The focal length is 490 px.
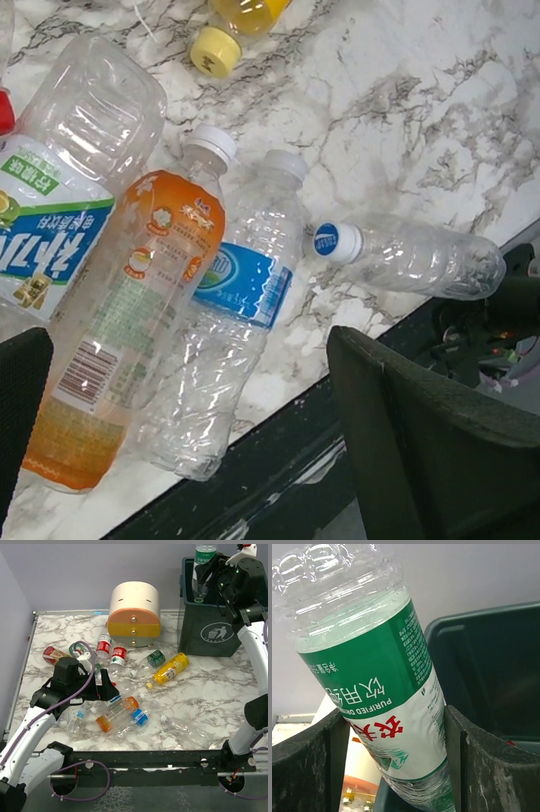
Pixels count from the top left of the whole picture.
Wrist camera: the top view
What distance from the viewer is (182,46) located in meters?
0.328

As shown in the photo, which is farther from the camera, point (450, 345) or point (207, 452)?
point (450, 345)

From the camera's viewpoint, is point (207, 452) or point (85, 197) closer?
point (85, 197)

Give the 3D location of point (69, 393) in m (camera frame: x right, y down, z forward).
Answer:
(-0.101, 0.062, 0.234)

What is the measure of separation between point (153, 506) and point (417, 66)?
45.0 centimetres

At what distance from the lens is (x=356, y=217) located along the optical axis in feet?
1.458

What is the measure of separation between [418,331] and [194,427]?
0.978 feet

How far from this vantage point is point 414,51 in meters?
0.482

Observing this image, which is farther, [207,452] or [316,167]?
[316,167]

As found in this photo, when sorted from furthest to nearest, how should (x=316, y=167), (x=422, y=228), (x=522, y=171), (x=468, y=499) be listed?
1. (x=522, y=171)
2. (x=422, y=228)
3. (x=316, y=167)
4. (x=468, y=499)

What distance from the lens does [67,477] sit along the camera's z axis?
0.754ft

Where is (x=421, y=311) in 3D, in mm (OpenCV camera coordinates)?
(150, 43, 511)

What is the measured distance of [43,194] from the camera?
215 millimetres

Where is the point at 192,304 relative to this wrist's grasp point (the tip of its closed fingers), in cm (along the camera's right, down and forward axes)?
(-2.4, 0.1, 15.8)

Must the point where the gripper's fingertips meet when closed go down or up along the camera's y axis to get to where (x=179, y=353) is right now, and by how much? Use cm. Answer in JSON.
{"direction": "down", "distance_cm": 3.0}

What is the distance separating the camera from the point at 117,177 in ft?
0.785

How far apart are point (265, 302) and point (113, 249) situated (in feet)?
0.321

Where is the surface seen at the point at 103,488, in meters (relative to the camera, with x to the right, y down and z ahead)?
(-0.109, 0.144, 0.307)

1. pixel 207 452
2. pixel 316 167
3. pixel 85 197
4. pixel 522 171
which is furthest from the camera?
pixel 522 171

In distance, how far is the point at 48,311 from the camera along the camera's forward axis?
224 millimetres

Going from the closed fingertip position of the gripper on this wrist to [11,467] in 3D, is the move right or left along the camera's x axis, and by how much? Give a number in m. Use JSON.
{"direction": "left", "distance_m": 0.039}

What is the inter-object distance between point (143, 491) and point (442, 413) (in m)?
0.297

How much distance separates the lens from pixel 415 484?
0.307ft

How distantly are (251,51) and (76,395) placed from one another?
0.894ft

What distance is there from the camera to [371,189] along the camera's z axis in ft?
1.488

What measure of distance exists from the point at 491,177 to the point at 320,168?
0.262 m

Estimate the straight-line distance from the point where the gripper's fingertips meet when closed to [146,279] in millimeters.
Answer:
117
